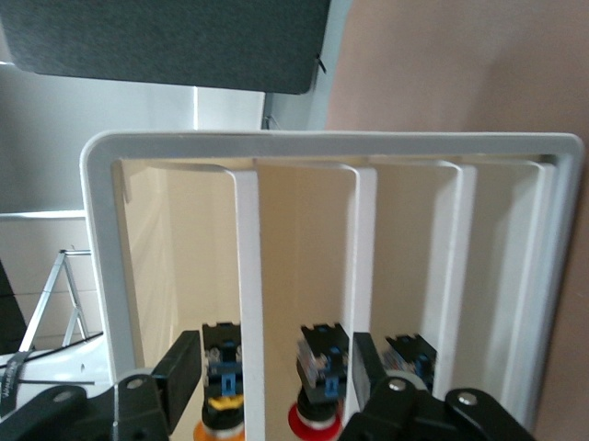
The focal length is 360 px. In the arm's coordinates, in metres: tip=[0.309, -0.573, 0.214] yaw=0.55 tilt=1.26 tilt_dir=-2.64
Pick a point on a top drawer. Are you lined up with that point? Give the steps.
Top drawer: at (249, 275)
Where the gripper would land if it went straight down: right of the picture
Gap right in the picture: about -0.027 m
Gap up in the picture: about 0.034 m
Picture right, in the arm's axes = (cos(yaw), sin(yaw)) = (cos(0.55), sin(0.55)) = (0.853, 0.523)
Picture up, in the arm's axes = (-sin(yaw), cos(yaw)) = (-0.523, 0.853)
Move = gap right * picture right + gap up * picture up = -0.027 * (0.853, 0.523) + 0.034 * (-0.523, 0.853) = (-0.041, 0.015) m
Target = tip + move = (0.309, -0.573) + (-0.041, 0.015) = (0.268, -0.558) m
Length of the move = sqrt((-0.041)^2 + 0.015^2) = 0.044 m
Lined up (within 0.02 m)? 0.044 >= 0.02, so no
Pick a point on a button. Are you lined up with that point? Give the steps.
Button: at (216, 419)
Where the gripper would land if it went straight down: right of the picture
Gap right in the picture: about -0.075 m
Gap up in the picture: about -0.069 m
Picture right, in the arm's axes = (cos(yaw), sin(yaw)) = (cos(0.55), sin(0.55)) = (0.853, 0.523)
Picture up, in the arm's axes = (-sin(yaw), cos(yaw)) = (-0.523, 0.853)
Move = gap right * picture right + gap up * picture up = -0.075 * (0.853, 0.523) + (-0.069) * (-0.523, 0.853) = (-0.028, -0.098) m
Target = tip + move = (0.309, -0.573) + (-0.028, -0.098) = (0.281, -0.671) m
Length of the move = sqrt((-0.028)^2 + (-0.098)^2) = 0.102 m
Lined up (within 0.02 m)? 0.102 >= 0.02, so no
